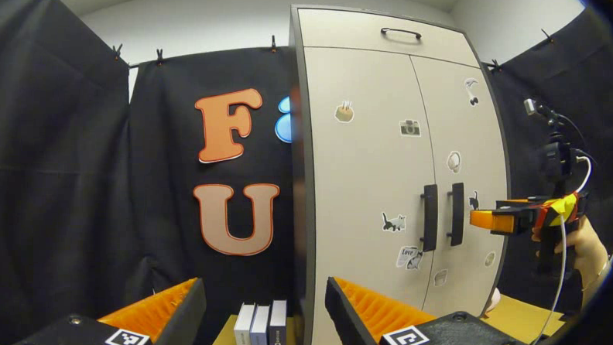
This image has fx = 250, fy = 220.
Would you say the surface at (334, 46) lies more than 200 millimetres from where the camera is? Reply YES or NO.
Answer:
YES
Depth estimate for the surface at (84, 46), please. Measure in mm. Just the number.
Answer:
501
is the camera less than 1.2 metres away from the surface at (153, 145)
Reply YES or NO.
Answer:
YES
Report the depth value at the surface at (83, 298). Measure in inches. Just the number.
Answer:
16.4
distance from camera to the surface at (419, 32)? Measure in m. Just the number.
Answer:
0.511
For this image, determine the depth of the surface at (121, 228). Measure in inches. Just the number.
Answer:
27.5
